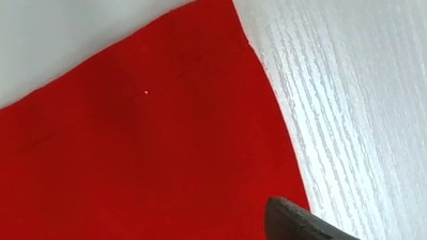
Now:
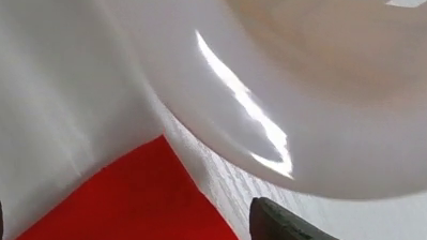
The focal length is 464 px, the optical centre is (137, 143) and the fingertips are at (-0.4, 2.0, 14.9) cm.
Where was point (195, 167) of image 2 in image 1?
[249, 25]
